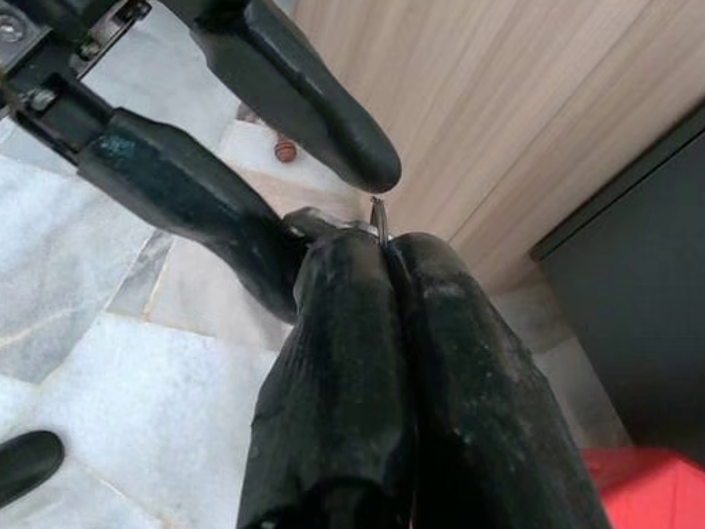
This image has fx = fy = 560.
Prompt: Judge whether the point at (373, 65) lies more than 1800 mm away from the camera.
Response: no

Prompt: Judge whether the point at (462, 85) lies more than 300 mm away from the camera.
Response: yes

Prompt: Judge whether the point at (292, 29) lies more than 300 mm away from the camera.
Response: no

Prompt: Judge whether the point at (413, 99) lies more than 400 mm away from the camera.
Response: yes

